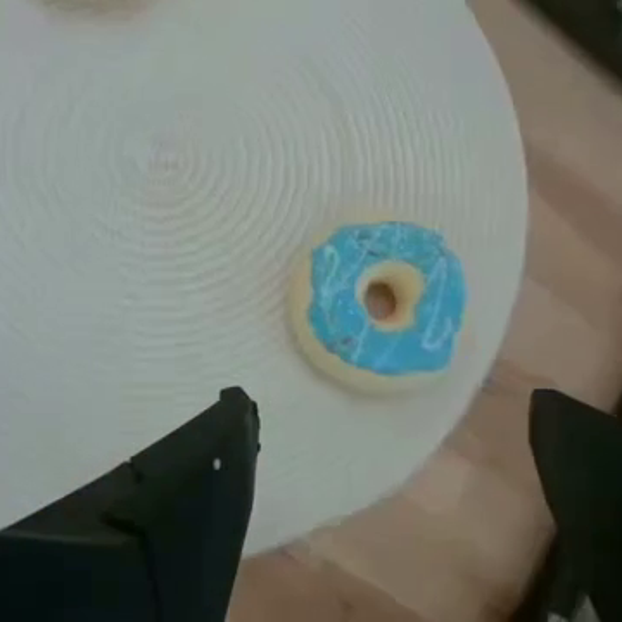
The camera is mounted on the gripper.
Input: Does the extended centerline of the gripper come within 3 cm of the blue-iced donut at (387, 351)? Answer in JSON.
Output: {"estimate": false}
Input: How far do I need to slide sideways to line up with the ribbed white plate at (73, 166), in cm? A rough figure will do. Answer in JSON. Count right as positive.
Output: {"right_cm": -13}
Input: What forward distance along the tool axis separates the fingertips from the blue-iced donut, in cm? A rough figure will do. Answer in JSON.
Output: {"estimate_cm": 13}
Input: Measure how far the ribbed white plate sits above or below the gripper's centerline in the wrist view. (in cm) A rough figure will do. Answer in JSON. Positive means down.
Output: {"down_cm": -3}
